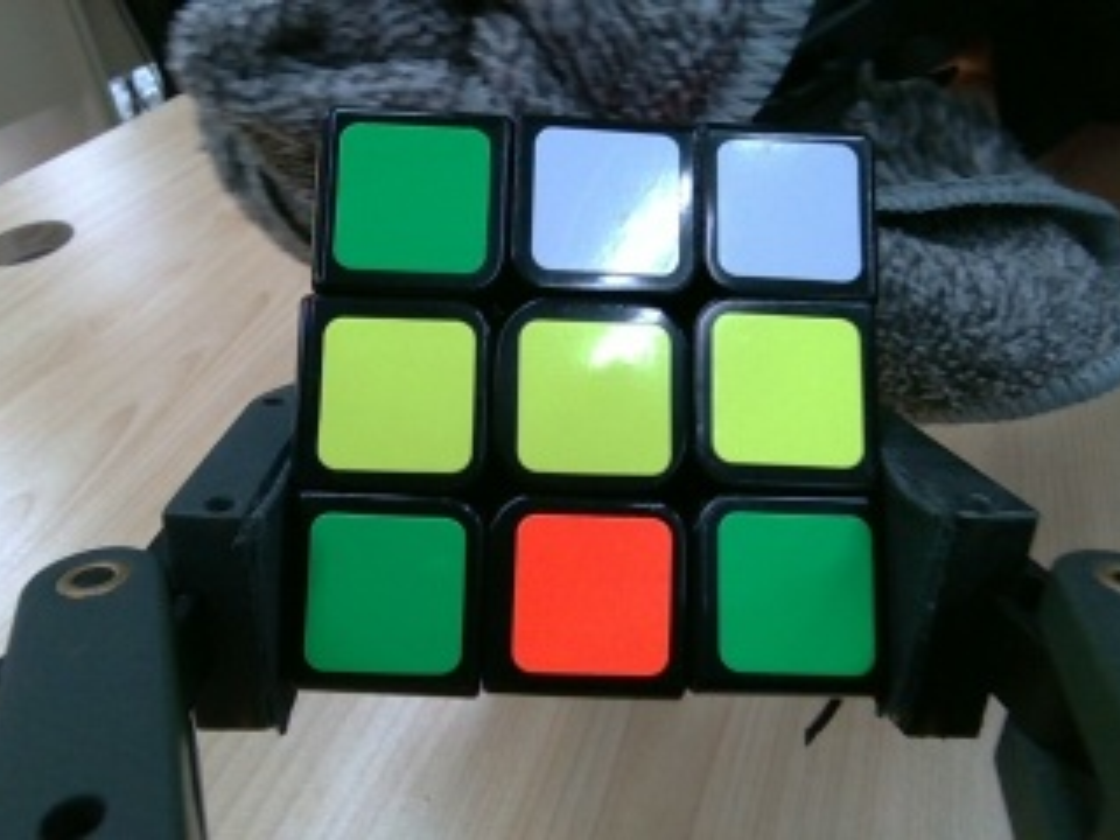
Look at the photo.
Which is more close to camera, the multicoloured plastic puzzle cube or the grey cloth at <1002, 316>? Format: JSON
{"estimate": "multicoloured plastic puzzle cube"}
What gripper opening do I need for the multicoloured plastic puzzle cube? In cm, please. Format: JSON
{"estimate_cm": 6.1}
